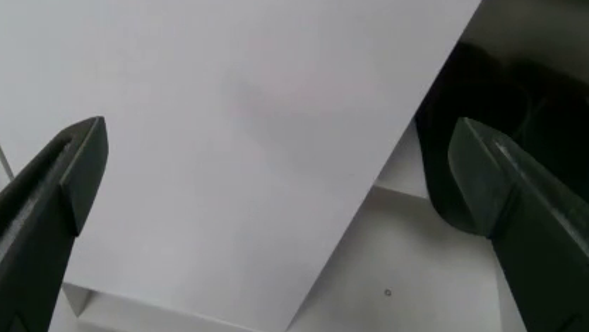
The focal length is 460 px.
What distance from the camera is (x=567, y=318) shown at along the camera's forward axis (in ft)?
0.28

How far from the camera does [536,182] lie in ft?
0.33

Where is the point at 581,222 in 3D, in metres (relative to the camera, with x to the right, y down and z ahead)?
(0.053, 0.010, 0.090)

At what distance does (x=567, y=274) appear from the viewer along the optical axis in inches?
3.39

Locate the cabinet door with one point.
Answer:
(223, 58)

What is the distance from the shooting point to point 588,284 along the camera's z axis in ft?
0.27

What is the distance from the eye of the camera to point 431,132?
34.6 cm

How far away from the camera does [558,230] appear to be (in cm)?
9.0

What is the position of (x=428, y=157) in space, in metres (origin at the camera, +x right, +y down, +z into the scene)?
(0.095, -0.006, 0.340)

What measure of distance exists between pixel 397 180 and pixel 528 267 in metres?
0.28

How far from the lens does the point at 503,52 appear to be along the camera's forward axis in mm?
403

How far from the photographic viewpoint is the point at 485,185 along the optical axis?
0.12 m
